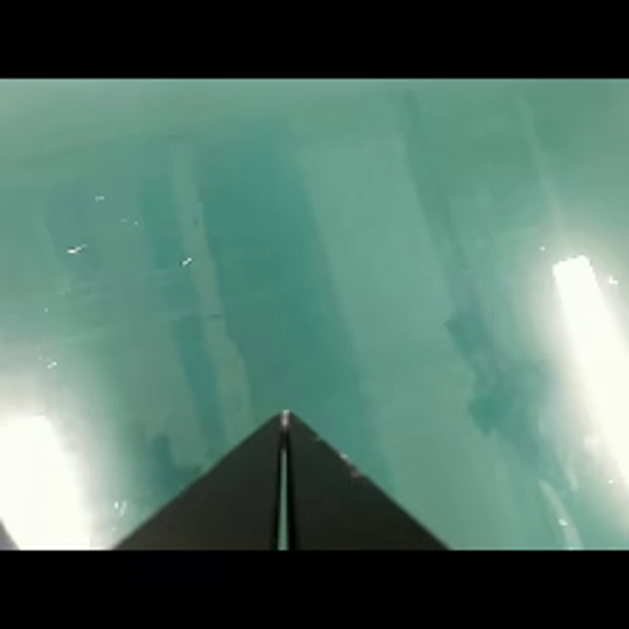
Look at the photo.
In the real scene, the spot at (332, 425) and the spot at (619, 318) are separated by 9.9 inches, point to point.
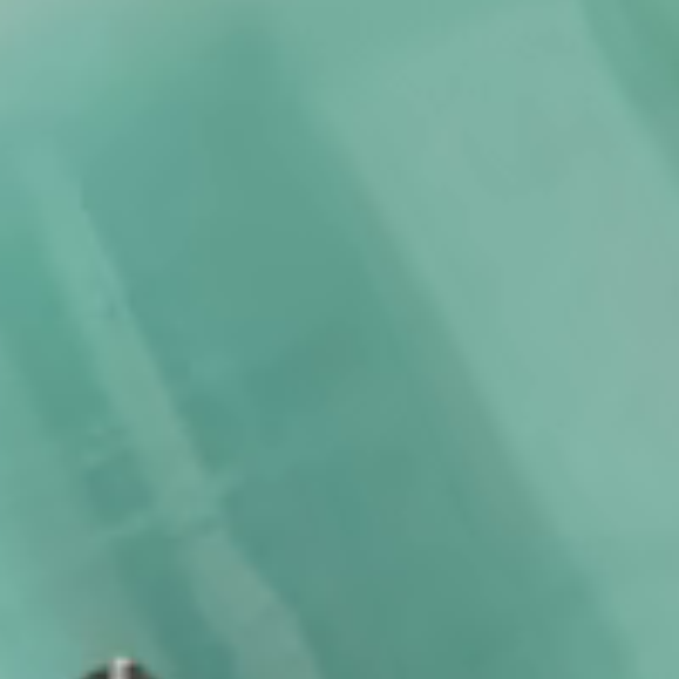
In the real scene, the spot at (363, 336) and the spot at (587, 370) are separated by 2.7 inches, point to point.
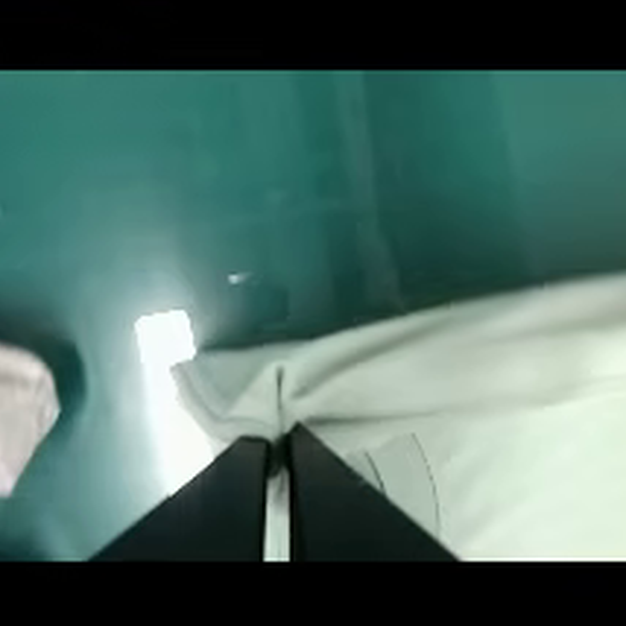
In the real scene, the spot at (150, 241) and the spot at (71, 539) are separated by 5.6 inches, point to point.
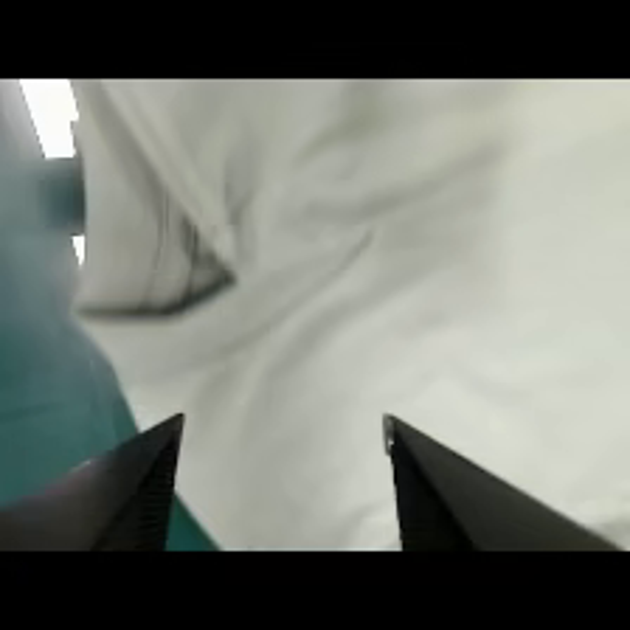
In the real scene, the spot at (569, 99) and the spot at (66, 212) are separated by 6.3 inches, point to point.
